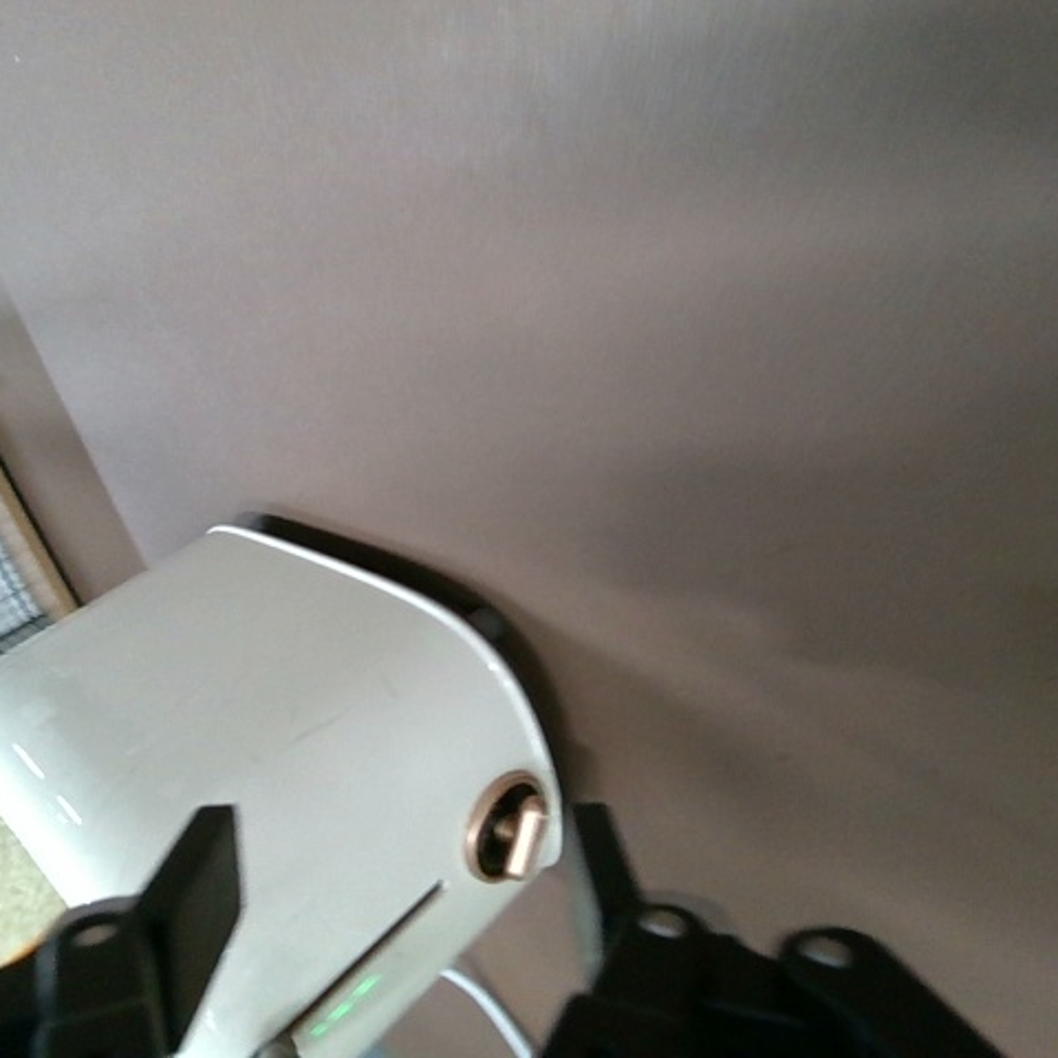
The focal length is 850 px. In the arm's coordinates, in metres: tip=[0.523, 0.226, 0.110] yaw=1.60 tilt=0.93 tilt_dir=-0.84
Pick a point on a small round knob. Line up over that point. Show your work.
Small round knob: pixel (512, 827)
Where the gripper would land: (744, 533)
Offset right in the image ≈ -0.038 m
Offset up in the image ≈ -0.126 m
Image right, in the arm's axes = (cos(yaw), sin(yaw)) = (cos(1.60), sin(1.60)) = (-0.029, 1.000)
Image up, in the arm's axes = (-sin(yaw), cos(yaw)) = (-1.000, -0.029)
Move = offset right × image right + offset up × image up = -0.038 × (-0.029, 1.000) + (-0.126) × (-1.000, -0.029) = (0.127, -0.034) m
Target = tip + move = (0.523, 0.226) + (0.127, -0.034) = (0.650, 0.192) m
Length of the move = √(0.127² + (-0.034)²) = 0.131 m
Already lined up (within 0.02 m)? 0.131 ≥ 0.02, so no
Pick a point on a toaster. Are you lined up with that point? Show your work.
Toaster: pixel (254, 706)
Where the gripper would land: (744, 533)
Offset right in the image ≈ -0.110 m
Offset up in the image ≈ -0.082 m
Image right, in the arm's axes = (cos(yaw), sin(yaw)) = (cos(1.60), sin(1.60)) = (-0.029, 1.000)
Image up, in the arm's axes = (-sin(yaw), cos(yaw)) = (-1.000, -0.029)
Move = offset right × image right + offset up × image up = -0.110 × (-0.029, 1.000) + (-0.082) × (-1.000, -0.029) = (0.085, -0.108) m
Target = tip + move = (0.523, 0.226) + (0.085, -0.108) = (0.608, 0.118) m
Length of the move = √(0.085² + (-0.108)²) = 0.137 m
Lined up (within 0.02 m)? 0.137 ≥ 0.02, so no
